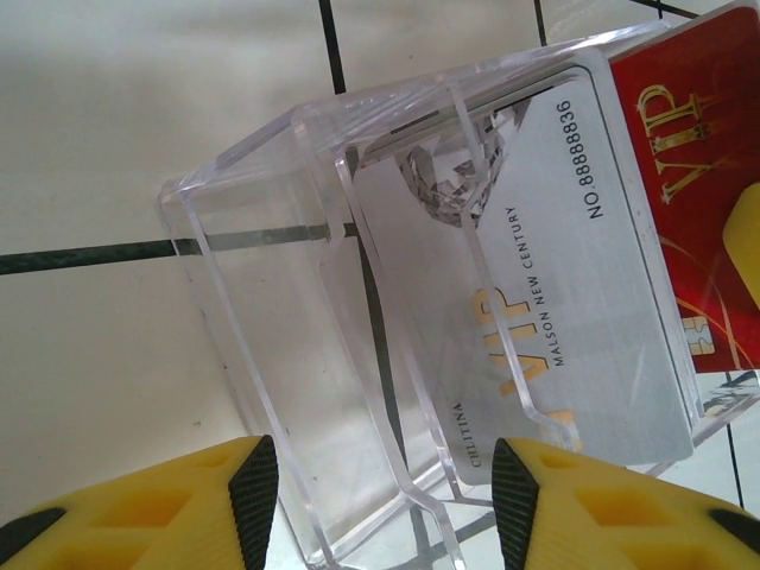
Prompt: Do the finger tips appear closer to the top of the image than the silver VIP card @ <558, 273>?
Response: no

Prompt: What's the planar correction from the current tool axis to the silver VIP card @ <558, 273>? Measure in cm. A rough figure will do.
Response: right: 4 centimeters and up: 3 centimeters

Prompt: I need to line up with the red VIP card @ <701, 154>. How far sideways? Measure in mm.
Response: right: 77 millimeters

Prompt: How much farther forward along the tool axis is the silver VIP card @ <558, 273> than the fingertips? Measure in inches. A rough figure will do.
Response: about 1 inch

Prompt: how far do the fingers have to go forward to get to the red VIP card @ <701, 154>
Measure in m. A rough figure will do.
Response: about 0.05 meters

